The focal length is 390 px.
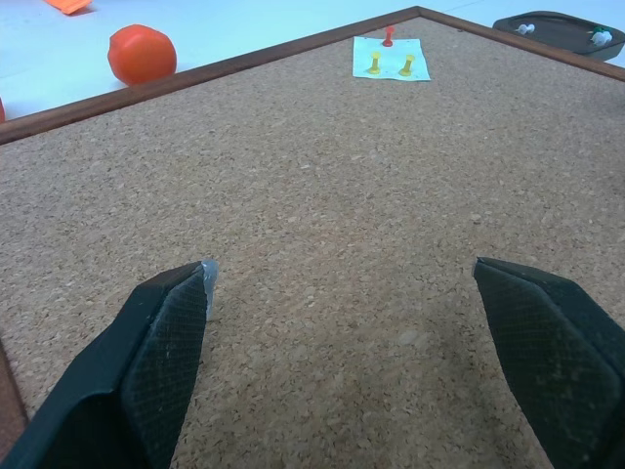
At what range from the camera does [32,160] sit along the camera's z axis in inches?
6.98

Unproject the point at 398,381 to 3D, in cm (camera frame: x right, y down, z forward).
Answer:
(2.4, 4.0, 10.8)

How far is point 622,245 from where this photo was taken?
0.481 ft

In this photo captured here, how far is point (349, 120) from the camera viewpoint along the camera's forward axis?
20.8cm

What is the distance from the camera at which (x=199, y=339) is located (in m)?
0.095

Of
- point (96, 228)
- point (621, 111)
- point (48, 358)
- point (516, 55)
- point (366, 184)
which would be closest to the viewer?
point (48, 358)

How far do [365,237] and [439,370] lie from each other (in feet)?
0.181

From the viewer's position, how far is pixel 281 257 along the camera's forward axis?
0.456 feet

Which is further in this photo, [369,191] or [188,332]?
[369,191]

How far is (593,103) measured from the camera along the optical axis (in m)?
0.231

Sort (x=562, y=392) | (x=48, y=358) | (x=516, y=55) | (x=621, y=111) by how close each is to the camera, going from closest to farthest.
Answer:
(x=562, y=392), (x=48, y=358), (x=621, y=111), (x=516, y=55)

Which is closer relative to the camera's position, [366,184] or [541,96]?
[366,184]

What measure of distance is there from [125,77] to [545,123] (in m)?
0.253

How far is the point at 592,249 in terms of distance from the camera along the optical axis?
0.145 metres

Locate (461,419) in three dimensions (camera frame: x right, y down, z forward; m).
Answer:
(0.040, 0.048, 0.101)

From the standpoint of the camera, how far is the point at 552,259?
14.1cm

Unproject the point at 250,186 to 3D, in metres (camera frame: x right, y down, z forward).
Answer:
(-0.027, -0.023, 0.167)

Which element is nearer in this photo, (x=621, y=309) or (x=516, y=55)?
(x=621, y=309)

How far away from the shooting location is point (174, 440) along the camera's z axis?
0.075 m

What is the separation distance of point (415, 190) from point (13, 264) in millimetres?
157

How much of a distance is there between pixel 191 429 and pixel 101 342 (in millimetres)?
46

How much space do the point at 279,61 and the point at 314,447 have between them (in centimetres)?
24.4

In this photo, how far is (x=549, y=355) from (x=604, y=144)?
18.1 centimetres
